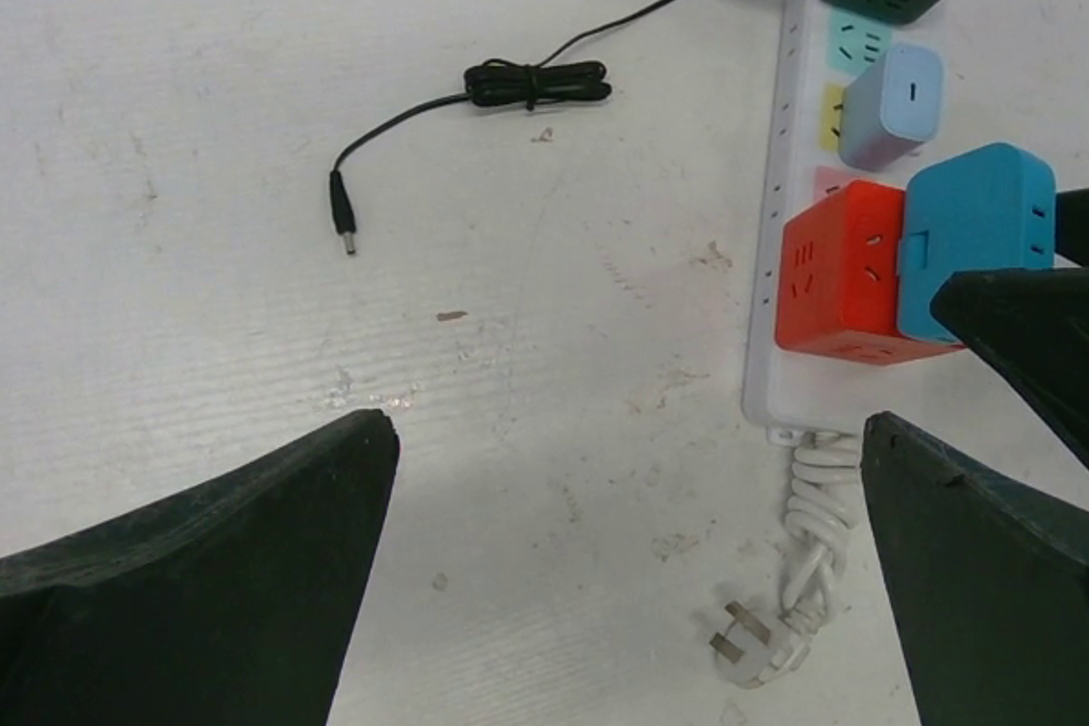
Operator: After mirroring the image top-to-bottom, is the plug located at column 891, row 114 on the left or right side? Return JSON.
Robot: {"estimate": "right"}
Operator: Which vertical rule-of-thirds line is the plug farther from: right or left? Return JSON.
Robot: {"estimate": "left"}
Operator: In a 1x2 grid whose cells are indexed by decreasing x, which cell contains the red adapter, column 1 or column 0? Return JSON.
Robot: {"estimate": "column 0"}
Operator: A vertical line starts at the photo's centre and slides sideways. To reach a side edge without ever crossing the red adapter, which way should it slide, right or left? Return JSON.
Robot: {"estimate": "left"}
